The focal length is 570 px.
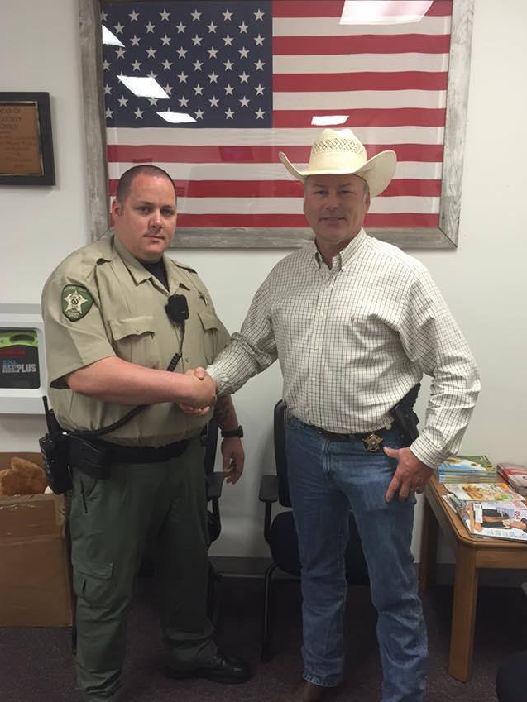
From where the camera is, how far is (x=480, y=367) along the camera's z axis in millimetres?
2445

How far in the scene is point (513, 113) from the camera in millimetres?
2242

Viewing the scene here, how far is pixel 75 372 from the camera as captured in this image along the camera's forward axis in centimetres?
158

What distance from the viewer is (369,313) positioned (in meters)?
1.54

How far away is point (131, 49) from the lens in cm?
226

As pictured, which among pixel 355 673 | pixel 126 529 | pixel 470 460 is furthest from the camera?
pixel 470 460

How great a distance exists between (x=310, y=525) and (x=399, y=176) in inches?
55.6

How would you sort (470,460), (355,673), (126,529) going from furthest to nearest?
(470,460) → (355,673) → (126,529)

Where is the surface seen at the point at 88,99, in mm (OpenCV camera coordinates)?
(-698, -1001, 2284)

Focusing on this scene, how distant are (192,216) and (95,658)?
1651mm

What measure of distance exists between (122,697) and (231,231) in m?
1.78

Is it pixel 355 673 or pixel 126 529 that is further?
pixel 355 673

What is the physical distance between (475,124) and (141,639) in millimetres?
2447

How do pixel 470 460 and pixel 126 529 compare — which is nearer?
pixel 126 529

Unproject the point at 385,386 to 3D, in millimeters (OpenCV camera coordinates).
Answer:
(341, 100, 1590)

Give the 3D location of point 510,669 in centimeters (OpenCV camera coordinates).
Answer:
(61, 79, 139)

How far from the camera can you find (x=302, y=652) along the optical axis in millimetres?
1955

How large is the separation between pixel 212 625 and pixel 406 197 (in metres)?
1.82

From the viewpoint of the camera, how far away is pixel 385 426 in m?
1.60

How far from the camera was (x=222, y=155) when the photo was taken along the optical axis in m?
2.33

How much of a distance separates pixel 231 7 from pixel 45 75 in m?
0.78

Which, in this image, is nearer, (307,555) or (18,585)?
(307,555)

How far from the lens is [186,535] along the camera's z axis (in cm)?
191
